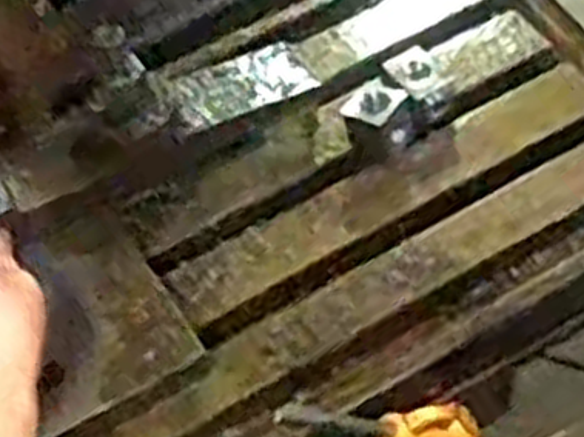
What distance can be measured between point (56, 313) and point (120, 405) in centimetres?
5.1

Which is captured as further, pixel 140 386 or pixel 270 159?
pixel 270 159

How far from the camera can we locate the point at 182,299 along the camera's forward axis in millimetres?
549

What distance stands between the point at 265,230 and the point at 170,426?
113mm

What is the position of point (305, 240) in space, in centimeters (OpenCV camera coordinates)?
(0.7, 1.1, 57.6)

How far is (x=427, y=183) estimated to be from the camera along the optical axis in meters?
0.589

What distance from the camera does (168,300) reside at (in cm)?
54.3

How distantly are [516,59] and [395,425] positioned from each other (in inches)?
8.81

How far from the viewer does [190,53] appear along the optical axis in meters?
0.640

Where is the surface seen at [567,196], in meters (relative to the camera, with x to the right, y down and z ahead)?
(0.136, -0.011, 0.566)

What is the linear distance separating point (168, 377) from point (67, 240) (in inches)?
3.16

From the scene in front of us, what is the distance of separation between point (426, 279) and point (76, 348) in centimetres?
16.9

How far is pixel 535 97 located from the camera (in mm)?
611

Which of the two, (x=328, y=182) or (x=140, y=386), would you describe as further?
(x=328, y=182)

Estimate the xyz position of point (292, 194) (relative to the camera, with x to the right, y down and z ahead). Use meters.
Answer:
(0.000, -0.012, 0.587)

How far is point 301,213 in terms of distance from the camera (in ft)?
1.916

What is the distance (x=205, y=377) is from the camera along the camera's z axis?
537 millimetres

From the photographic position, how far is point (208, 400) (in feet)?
1.724

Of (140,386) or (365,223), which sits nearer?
(140,386)

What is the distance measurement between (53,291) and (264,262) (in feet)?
0.342

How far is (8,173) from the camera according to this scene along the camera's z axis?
54.9 cm
